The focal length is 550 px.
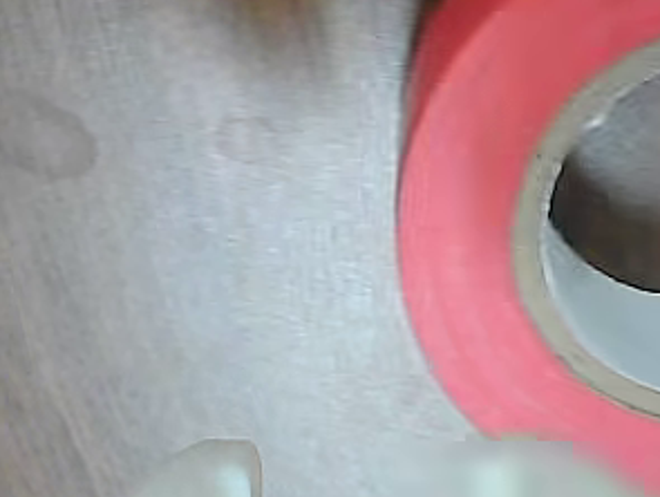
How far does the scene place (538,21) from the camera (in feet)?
0.328

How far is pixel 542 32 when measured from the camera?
0.329ft

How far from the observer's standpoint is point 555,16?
9.9 centimetres

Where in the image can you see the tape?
(475, 99)

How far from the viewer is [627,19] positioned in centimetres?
9.7

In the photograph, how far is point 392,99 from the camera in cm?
14.0

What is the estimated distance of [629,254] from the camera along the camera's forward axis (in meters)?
0.147

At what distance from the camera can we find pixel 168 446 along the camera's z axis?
7.29 inches

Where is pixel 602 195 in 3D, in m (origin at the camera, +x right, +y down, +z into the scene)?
(0.075, -0.014, 0.142)

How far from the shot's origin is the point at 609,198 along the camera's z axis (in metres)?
0.142
